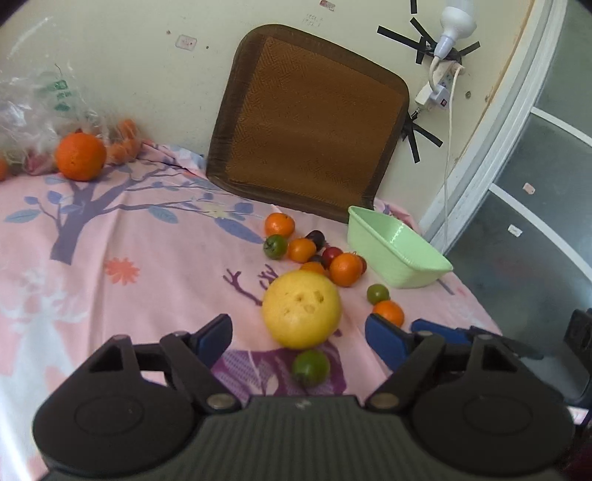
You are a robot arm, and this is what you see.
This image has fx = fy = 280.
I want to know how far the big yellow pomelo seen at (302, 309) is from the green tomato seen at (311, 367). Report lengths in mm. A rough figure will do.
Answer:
45 millimetres.
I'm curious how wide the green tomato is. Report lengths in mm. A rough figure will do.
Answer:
30 millimetres.
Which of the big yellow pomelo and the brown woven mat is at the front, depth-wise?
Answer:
The big yellow pomelo.
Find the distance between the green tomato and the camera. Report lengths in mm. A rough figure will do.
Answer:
192 millimetres.
